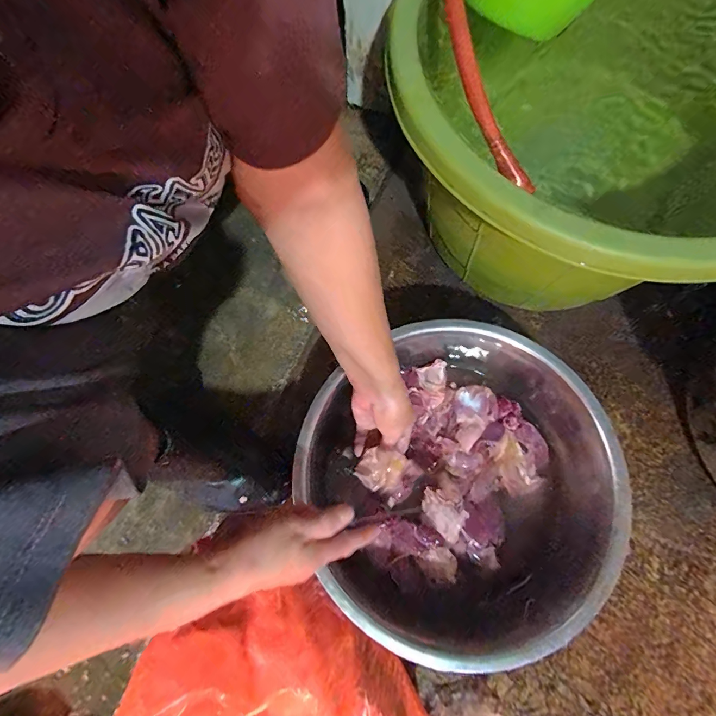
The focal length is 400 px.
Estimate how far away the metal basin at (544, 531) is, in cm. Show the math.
Edge pixels: (461, 319), (461, 673)
Actual size ≈ 44.1 cm
Size in the image = 673 − 319 = 354 px
Depth = focal length × actual size / size in the image = 400 × 44.1 / 354 = 49.8 cm
